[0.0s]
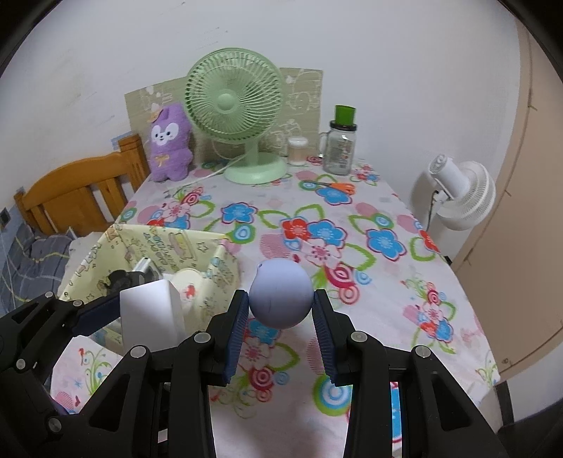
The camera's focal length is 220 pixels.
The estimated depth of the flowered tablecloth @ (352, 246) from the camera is 35.5 centimeters.
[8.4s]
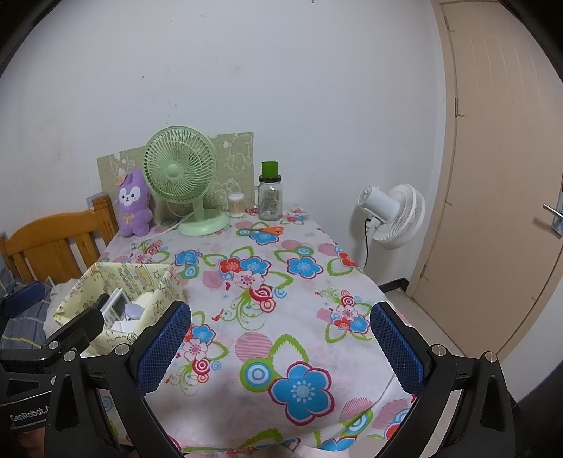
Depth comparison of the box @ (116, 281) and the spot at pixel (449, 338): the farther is the spot at pixel (449, 338).
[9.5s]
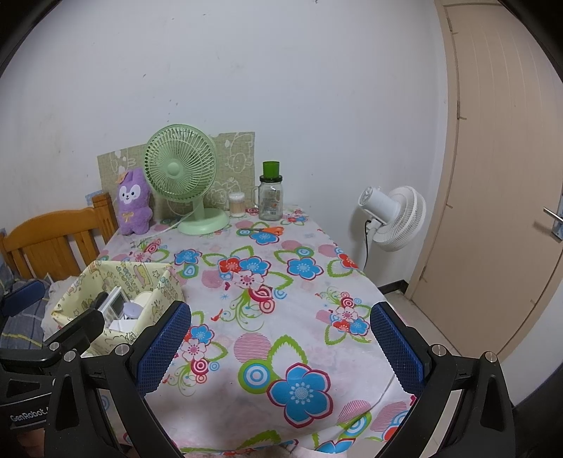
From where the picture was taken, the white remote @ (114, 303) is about 29.6 centimeters away.
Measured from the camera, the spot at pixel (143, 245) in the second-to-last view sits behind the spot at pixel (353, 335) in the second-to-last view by 25.4 centimeters.
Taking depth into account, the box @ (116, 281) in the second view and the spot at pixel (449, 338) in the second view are 162.8 centimeters apart.
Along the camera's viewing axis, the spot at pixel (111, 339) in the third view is 18.8 centimeters out.
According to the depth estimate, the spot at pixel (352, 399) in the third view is 21.7 centimeters from the camera.
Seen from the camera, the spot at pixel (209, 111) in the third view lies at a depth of 59.9 centimeters.
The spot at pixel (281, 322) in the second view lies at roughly 34.4 centimeters from the camera.
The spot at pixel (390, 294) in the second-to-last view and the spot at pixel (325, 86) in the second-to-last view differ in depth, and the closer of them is the spot at pixel (325, 86) in the second-to-last view.
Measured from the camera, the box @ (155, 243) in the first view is 25.2 centimeters away.
